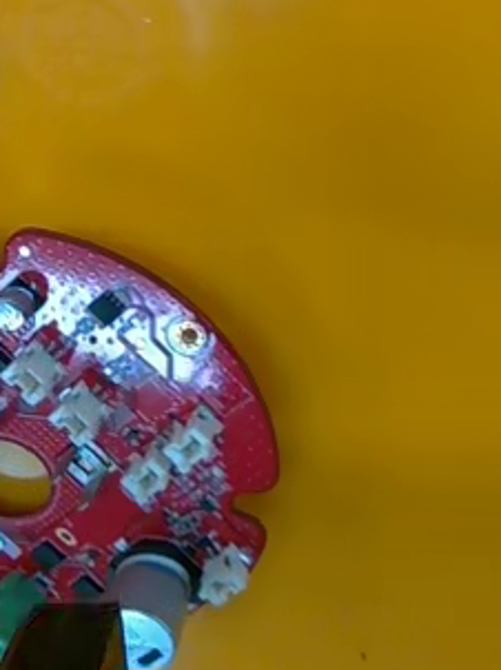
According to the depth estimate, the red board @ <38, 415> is 0.167 meters from the camera.
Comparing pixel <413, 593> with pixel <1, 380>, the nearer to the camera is pixel <1, 380>.
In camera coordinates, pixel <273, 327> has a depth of 0.171 meters.
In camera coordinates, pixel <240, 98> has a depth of 0.153 meters.
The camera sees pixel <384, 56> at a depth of 0.150 meters.
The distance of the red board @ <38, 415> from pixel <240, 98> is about 0.069 meters.
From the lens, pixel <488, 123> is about 0.155 meters away.
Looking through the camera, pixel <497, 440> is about 0.180 meters away.
